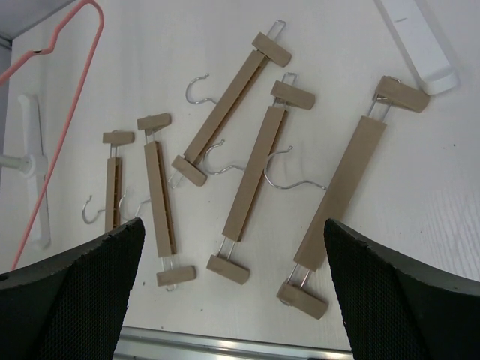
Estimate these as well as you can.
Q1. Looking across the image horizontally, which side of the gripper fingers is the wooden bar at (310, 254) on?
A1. Right.

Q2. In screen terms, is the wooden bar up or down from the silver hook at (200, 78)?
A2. Down.

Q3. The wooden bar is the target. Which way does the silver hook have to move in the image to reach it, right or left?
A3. Right.

